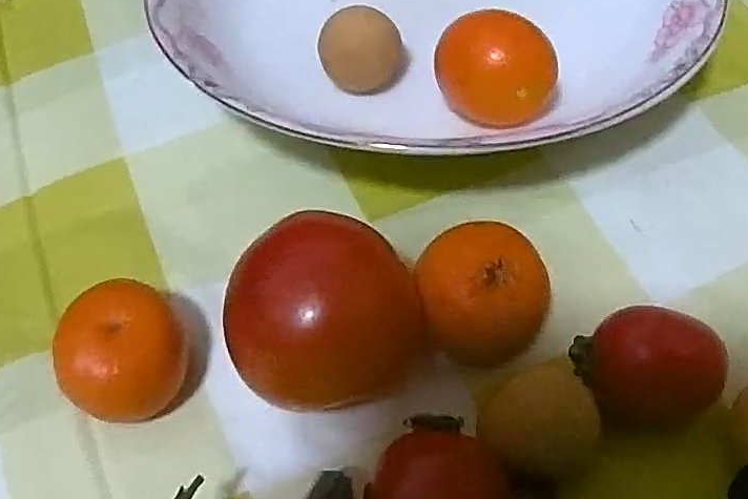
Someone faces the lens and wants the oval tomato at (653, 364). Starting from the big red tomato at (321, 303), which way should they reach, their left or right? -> Left.
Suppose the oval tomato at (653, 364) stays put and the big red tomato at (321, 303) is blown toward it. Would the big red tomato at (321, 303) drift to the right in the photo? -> Yes.
